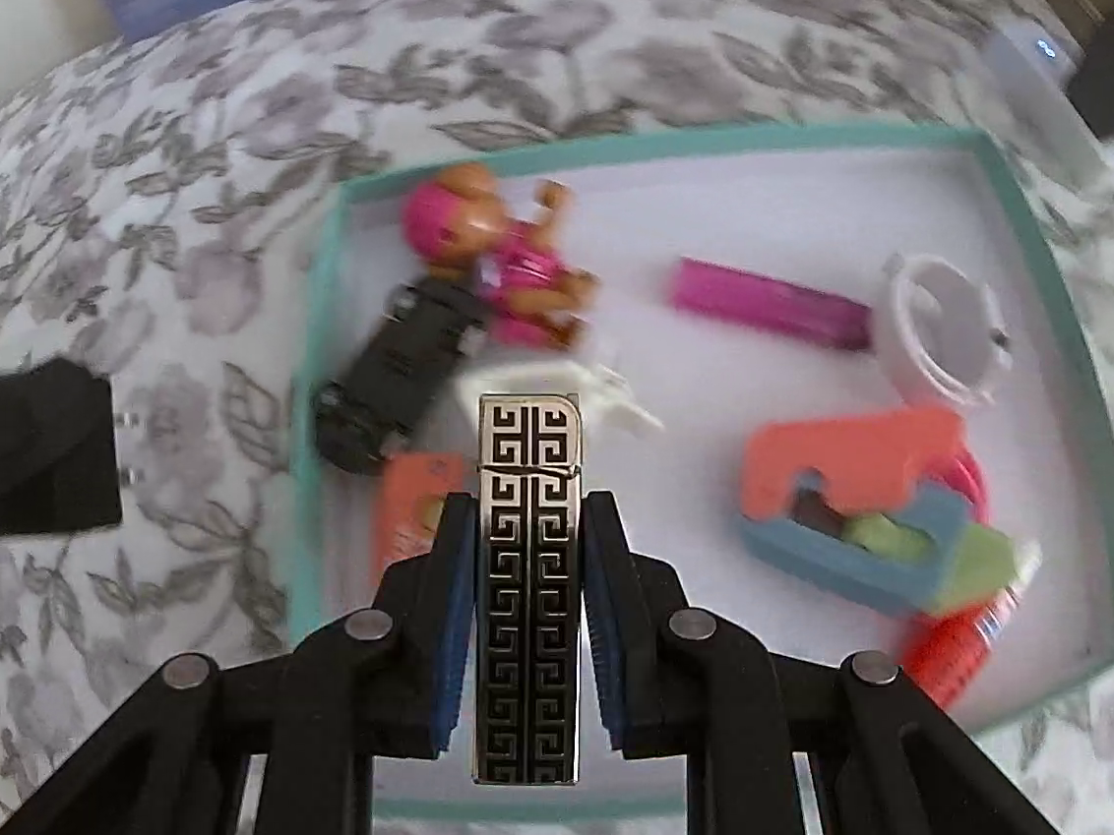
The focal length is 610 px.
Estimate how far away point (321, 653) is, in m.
0.072
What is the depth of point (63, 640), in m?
0.202
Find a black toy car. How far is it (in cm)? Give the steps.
Location: (364, 414)
Endpoints: (330, 462), (462, 285)
Apparent span = √((462 − 330)² + (462 − 285)²) = 221 px
Actual span ≈ 7.6 cm
Distance from the camera = focal length × actual span / apparent span = 610 × 7.6 / 221 = 21.0 cm
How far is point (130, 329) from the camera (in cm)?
26.6
